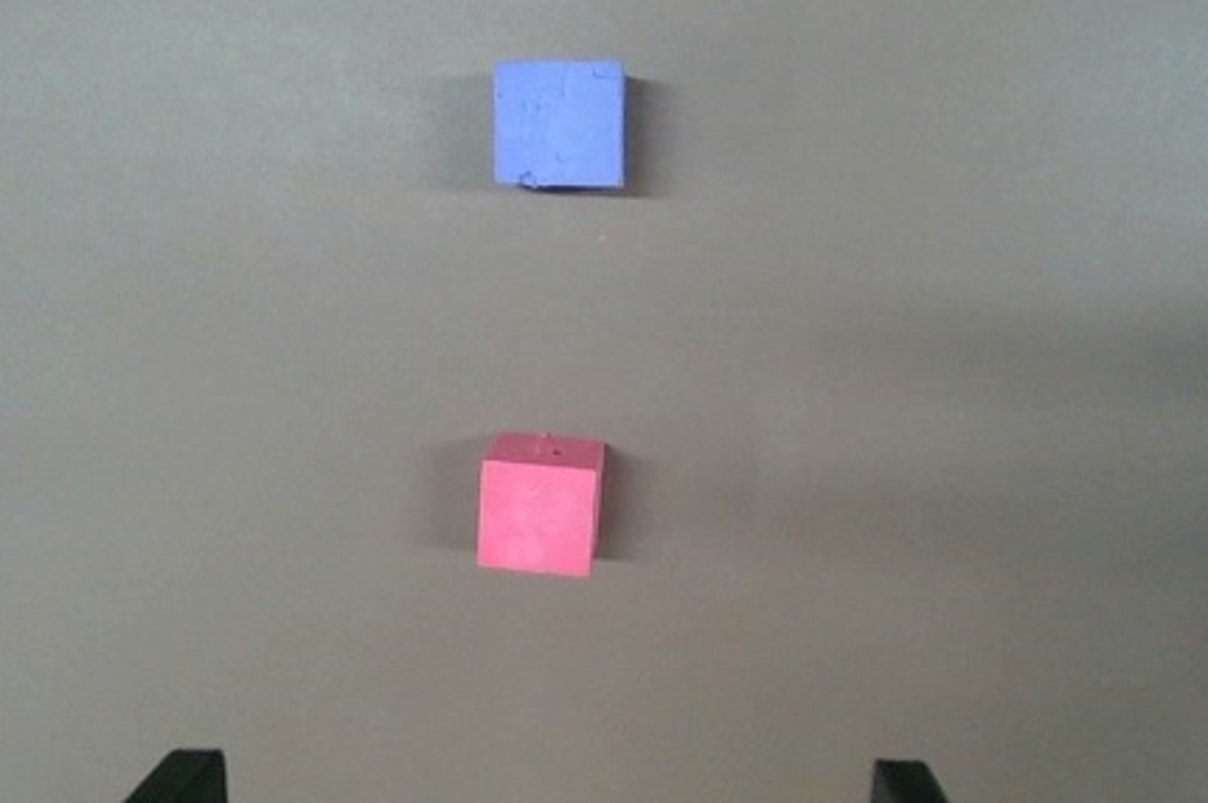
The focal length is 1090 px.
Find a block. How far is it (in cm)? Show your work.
Position in the image: (557, 105)
Endpoints: (495, 123), (622, 123)
Size in pixels = 622 - 495 = 127 px
Real size ≈ 6.1 cm
Distance from the camera = focal length × real size / size in pixels = 1090 × 6.1 / 127 = 52.4 cm
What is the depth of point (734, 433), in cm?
61.5
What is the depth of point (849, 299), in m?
0.596
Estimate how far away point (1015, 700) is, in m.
0.639
